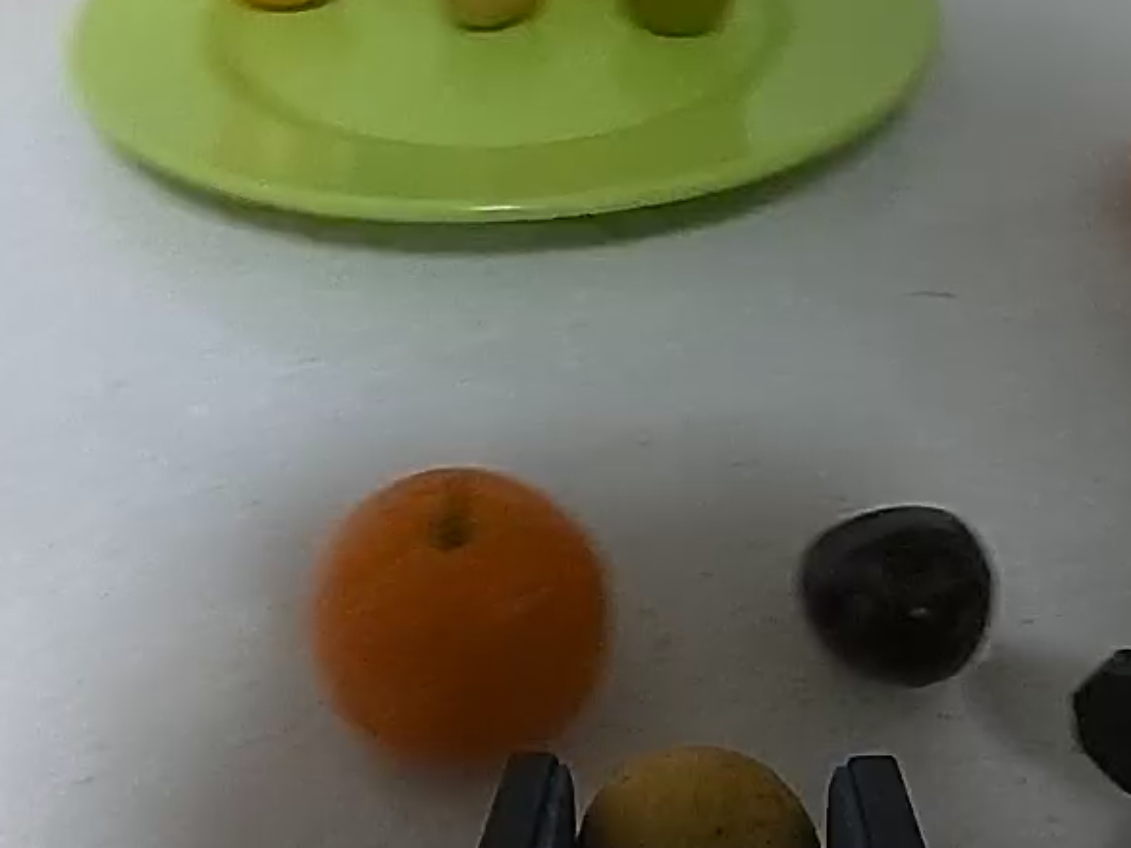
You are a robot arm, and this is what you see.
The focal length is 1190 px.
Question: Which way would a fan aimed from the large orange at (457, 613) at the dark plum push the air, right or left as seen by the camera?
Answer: right

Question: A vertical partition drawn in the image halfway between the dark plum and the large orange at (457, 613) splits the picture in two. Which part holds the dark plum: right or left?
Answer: right

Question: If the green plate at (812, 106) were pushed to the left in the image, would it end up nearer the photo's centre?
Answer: yes

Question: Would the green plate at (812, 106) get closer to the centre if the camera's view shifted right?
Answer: yes

